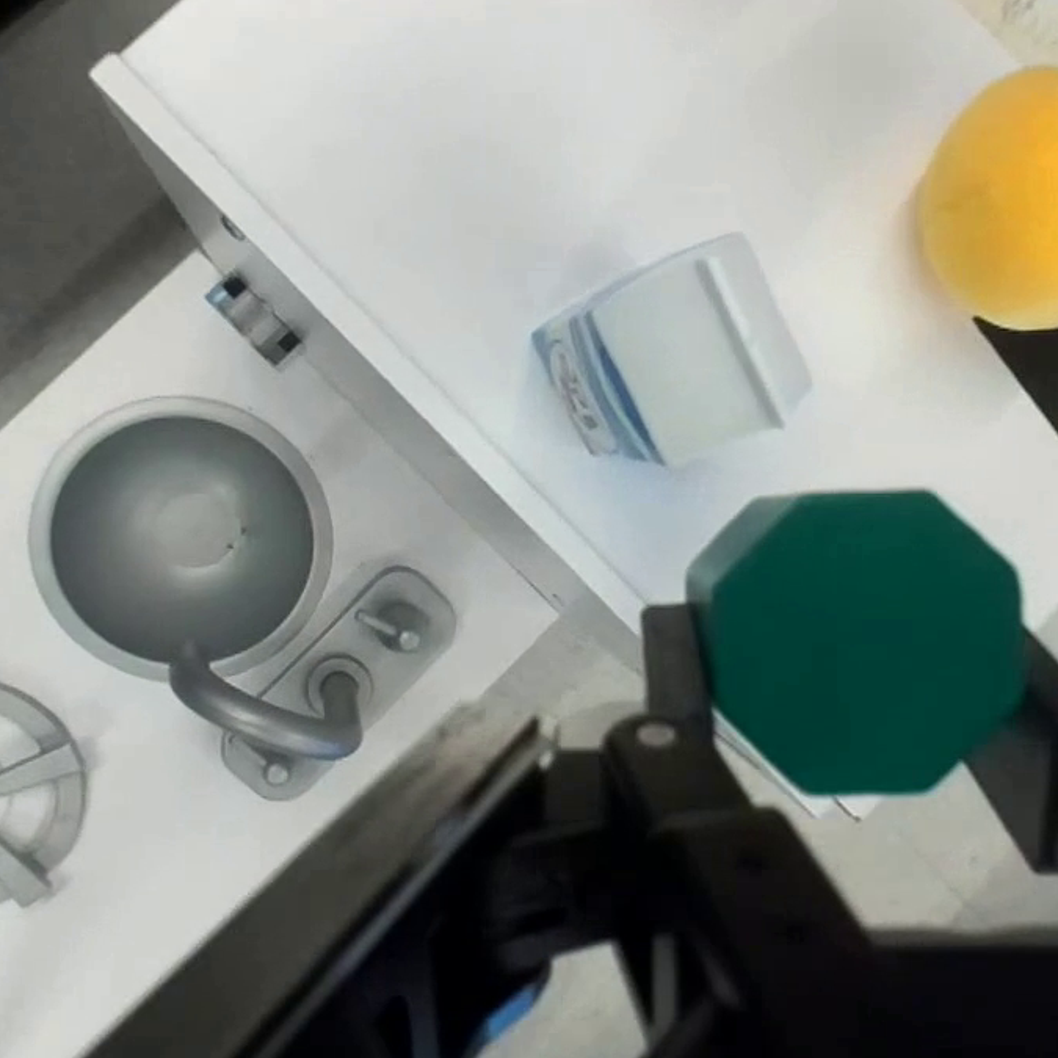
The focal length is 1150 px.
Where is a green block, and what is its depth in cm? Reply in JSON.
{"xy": [848, 590], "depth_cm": 14.8}
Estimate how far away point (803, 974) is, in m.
0.085
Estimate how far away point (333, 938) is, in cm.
9.4
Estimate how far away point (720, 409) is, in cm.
24.2
